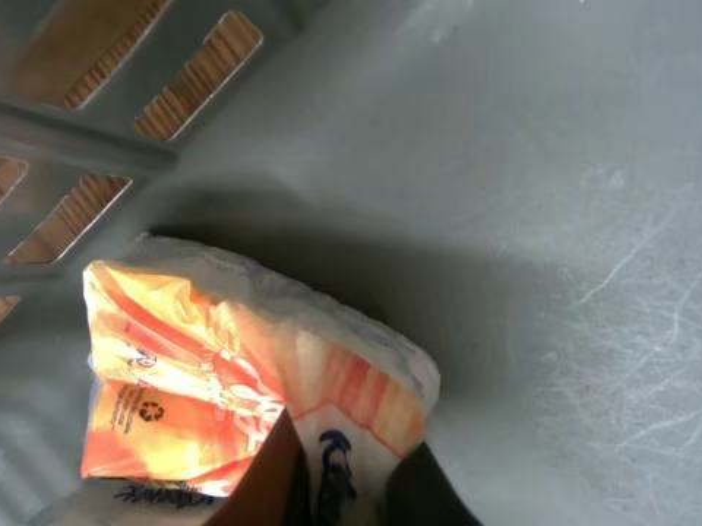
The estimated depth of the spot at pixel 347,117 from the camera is 10 centimetres.
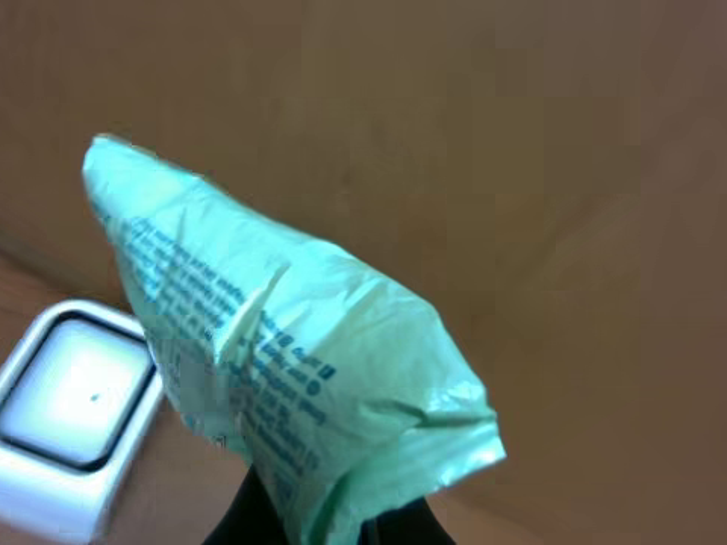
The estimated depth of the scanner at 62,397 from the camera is 29 centimetres.
